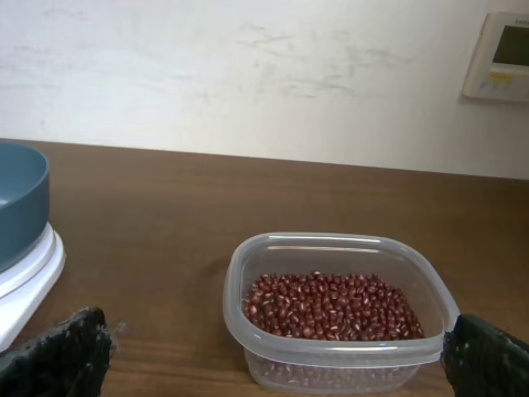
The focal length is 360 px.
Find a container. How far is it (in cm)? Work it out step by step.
Pixel: (297, 365)
Edge pixels: (224, 313), (457, 313)
Span in the image = 457 − 224 = 233 px
Actual span ≈ 15.7 cm
Depth = focal length × actual span / span in the image = 360 × 15.7 / 233 = 24.3 cm
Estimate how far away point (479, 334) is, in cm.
8.2
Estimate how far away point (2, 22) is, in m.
0.510
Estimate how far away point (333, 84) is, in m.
0.571
